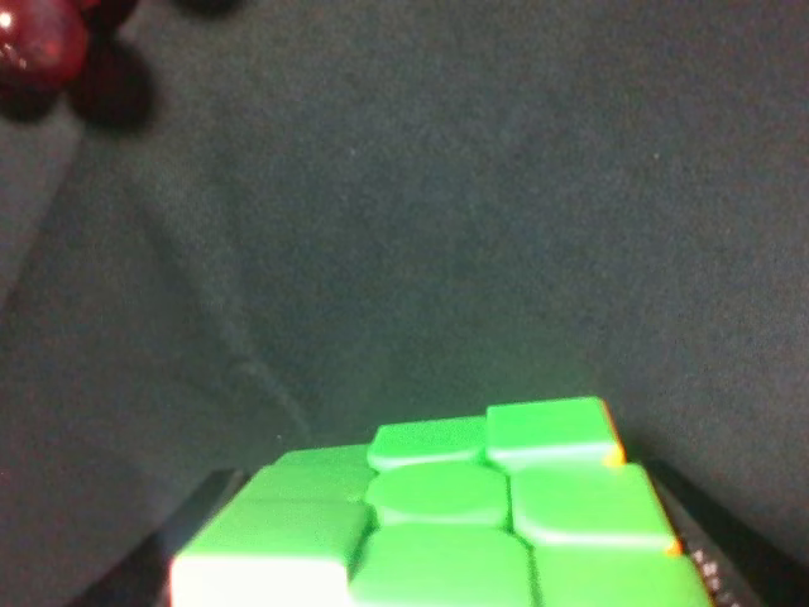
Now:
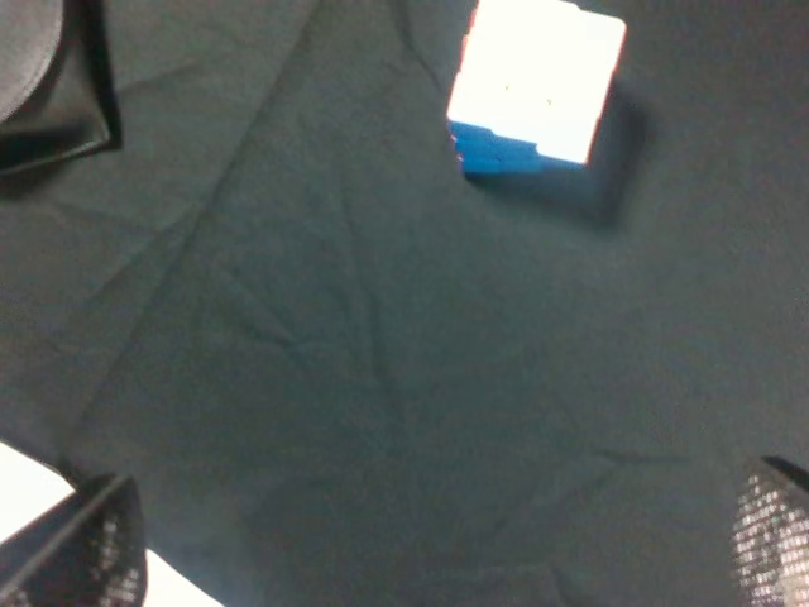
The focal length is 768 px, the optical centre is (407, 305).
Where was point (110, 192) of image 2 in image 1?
out of view
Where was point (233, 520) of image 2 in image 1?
out of view
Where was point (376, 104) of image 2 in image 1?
[171, 472]
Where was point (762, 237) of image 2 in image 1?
out of view
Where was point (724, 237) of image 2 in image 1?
out of view
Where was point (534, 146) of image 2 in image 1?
out of view
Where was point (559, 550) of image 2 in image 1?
out of view
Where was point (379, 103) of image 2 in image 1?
[180, 469]
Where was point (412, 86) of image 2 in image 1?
[252, 434]
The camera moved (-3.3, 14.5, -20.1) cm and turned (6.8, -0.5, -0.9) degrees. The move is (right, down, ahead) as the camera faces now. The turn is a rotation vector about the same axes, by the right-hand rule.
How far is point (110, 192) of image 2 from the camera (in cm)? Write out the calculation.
In image 1: out of view, so can't triangulate
Depth ≈ 36.4 cm
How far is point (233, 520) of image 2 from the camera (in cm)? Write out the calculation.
In image 1: out of view, so can't triangulate
Depth ≈ 35.8 cm
